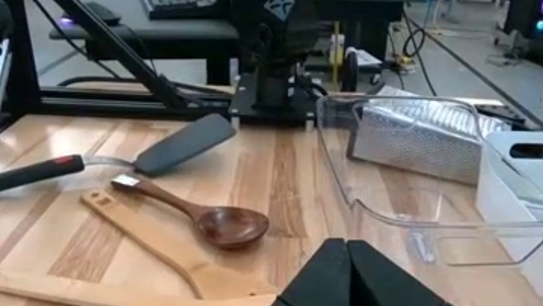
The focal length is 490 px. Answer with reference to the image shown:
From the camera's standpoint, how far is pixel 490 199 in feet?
1.582

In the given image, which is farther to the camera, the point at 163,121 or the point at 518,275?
the point at 163,121

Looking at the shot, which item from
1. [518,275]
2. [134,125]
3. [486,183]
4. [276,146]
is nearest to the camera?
[518,275]

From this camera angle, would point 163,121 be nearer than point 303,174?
No

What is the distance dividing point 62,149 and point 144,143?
3.87 inches

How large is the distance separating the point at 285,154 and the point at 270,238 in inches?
7.80

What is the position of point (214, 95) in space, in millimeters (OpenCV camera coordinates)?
(-88, -89, 787)

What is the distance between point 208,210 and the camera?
0.483 m

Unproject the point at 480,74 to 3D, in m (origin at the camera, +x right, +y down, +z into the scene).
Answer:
(1.746, -0.653, 4.018)

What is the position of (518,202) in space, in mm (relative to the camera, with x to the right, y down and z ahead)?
(218, 44, 418)

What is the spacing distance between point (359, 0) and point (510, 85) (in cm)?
319.4

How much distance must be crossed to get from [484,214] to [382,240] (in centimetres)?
23.9

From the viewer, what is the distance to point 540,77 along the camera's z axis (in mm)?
4039

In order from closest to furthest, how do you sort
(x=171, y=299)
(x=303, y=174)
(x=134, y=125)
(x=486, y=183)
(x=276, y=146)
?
(x=171, y=299), (x=486, y=183), (x=303, y=174), (x=276, y=146), (x=134, y=125)

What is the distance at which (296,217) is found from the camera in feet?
1.635

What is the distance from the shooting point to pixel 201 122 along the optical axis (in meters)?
0.622

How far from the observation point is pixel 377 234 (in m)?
0.312

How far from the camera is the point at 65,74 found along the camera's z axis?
0.905m

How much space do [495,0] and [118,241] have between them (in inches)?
215.52

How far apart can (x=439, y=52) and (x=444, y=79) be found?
0.795m

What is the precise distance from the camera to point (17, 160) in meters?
0.600

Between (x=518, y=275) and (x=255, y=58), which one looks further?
(x=255, y=58)

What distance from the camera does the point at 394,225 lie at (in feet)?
0.983
